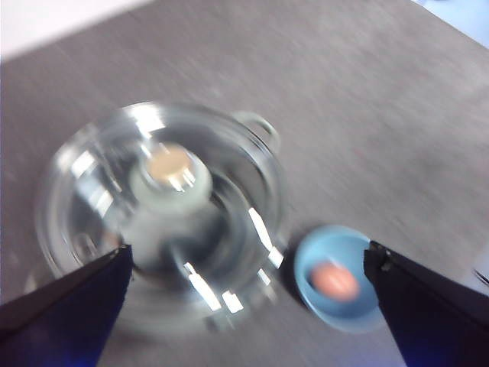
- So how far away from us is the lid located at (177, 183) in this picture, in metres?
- About 0.305 metres
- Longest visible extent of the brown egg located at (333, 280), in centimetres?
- About 6.2 centimetres
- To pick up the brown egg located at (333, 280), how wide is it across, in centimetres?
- About 3.9 centimetres
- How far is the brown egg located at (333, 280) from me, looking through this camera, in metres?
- About 0.416 metres
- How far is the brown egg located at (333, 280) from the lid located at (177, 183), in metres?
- About 0.229 metres
